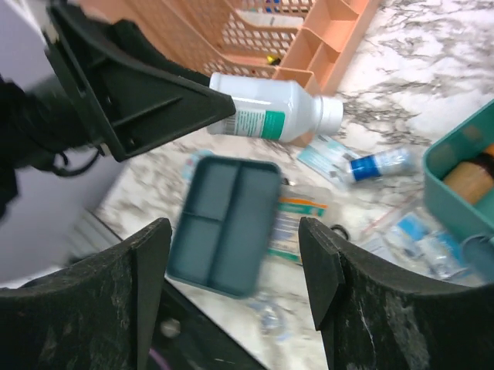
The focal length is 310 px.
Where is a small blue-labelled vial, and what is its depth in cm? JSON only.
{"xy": [378, 163], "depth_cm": 40.9}
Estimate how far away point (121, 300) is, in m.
0.089
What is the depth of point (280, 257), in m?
0.441
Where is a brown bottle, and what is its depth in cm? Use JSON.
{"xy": [472, 176], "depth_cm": 34.3}
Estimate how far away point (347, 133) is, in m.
0.481
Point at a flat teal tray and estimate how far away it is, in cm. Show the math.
Location: (225, 223)
Opposite edges: (206, 289), (245, 159)
Size in pixels = sqrt((245 - 206)^2 + (289 - 159)^2) = 136 px
Real size: about 21.6 cm
Distance = focal length * real size / size in pixels = 310 * 21.6 / 136 = 49.2 cm
